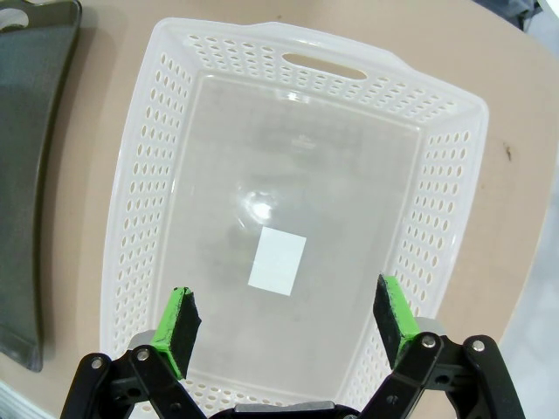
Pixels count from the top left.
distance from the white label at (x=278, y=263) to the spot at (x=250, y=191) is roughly 6 centimetres
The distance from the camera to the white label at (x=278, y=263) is 25 centimetres.
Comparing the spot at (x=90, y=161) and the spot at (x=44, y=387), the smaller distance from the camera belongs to the spot at (x=90, y=161).
